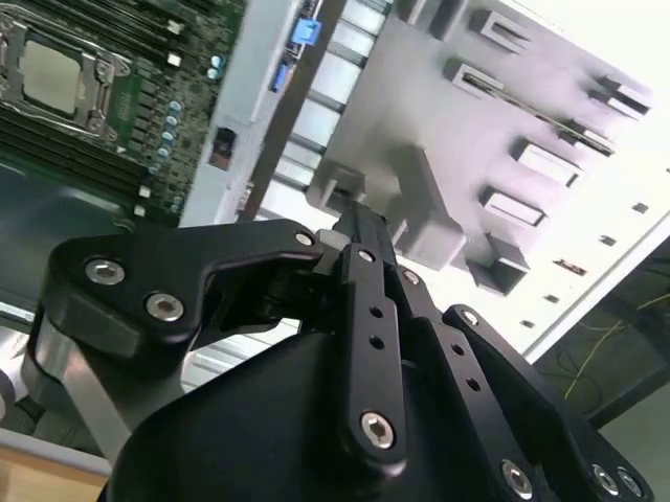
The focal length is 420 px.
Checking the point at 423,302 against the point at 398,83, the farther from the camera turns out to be the point at 398,83.
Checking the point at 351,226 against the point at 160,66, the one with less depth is the point at 351,226.
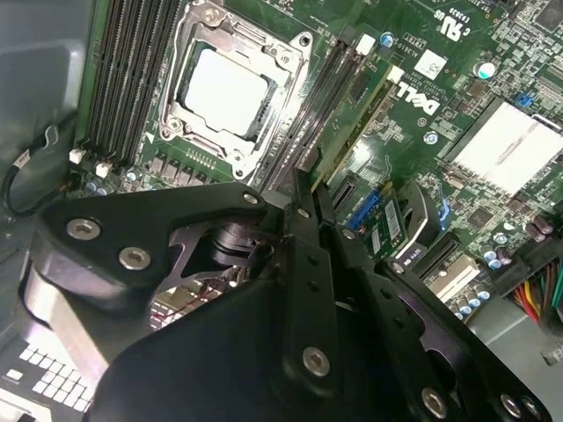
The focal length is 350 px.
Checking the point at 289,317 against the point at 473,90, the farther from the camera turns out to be the point at 473,90.
